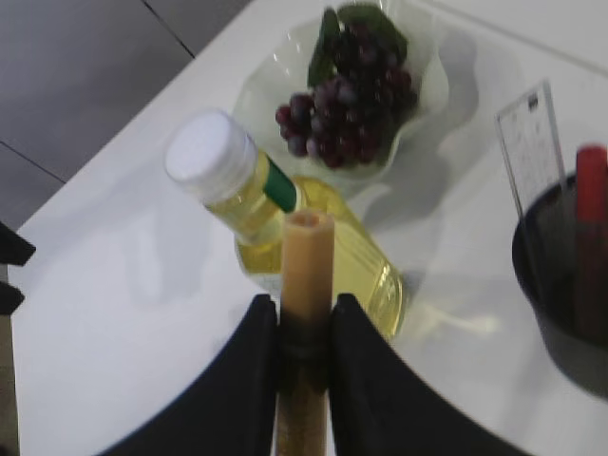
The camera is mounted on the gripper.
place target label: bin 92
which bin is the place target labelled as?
bin 92
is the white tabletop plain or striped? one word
plain
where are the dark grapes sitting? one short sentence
The grapes are in the pale bowl.
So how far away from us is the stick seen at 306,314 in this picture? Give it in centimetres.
10.3 centimeters
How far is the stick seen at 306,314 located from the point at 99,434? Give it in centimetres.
41.9 centimeters
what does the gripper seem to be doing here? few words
holding a wooden stick-like object
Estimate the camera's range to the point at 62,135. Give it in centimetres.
105.3 centimeters
